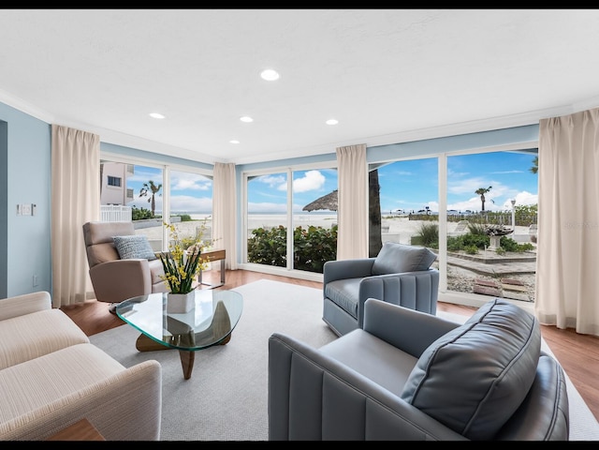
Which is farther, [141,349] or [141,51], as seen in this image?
[141,349]

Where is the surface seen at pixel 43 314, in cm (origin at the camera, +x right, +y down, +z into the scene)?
(-170, 59, 179)

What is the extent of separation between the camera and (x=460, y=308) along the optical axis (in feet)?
11.1

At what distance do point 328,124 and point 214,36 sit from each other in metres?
1.91

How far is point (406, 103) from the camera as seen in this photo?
2.71 meters

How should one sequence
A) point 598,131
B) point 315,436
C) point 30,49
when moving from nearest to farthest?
point 315,436, point 30,49, point 598,131

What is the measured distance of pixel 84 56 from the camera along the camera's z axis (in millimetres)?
1904

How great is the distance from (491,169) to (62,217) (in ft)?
17.7

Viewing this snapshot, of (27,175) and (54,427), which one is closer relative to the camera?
(54,427)

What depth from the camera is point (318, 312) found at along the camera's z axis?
315 cm

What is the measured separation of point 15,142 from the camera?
2.83 meters

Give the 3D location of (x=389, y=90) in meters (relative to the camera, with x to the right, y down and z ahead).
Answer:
(0.81, -1.21, 2.42)

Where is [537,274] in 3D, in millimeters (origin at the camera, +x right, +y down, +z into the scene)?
(2663, 549, 3012)

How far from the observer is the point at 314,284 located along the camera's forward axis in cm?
453

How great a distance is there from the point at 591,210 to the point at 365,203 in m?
2.39

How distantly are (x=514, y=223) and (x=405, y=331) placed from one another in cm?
278

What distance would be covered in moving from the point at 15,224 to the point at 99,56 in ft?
7.33

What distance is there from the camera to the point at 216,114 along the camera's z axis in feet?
9.97

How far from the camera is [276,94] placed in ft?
8.22

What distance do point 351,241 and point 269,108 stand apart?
229 cm

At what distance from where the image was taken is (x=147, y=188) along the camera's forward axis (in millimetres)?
4430

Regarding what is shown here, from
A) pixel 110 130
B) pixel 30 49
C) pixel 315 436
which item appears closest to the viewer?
pixel 315 436

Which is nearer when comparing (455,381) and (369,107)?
(455,381)
